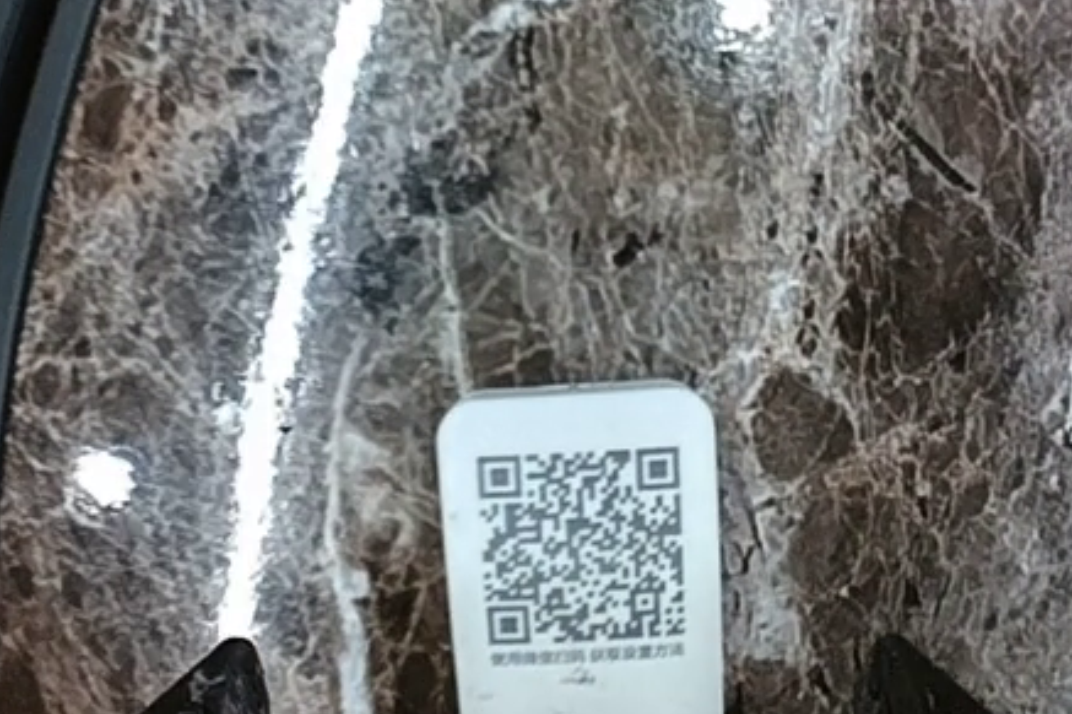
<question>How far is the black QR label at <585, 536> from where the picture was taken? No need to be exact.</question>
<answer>Around 10 cm.</answer>
